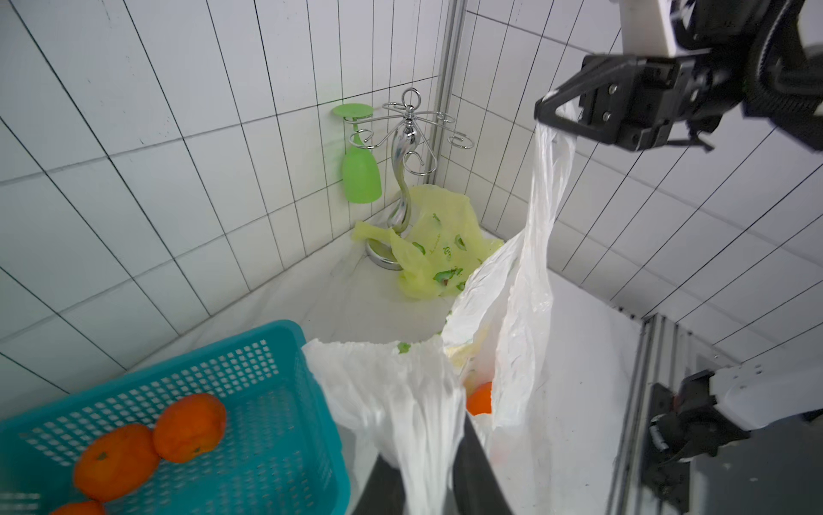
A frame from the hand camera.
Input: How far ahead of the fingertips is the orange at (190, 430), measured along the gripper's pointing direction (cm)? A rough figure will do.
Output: 17 centimeters
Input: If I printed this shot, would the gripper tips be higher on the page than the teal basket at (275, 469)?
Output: yes
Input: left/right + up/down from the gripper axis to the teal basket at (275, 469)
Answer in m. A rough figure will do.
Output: left by 0.21 meters, then down by 0.34 meters
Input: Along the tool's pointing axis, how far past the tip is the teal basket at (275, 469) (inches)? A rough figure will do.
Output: 7 inches
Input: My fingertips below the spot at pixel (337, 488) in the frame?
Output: no
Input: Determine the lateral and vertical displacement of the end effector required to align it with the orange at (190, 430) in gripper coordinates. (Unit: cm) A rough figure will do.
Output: left by 30 centimeters, then down by 25 centimeters
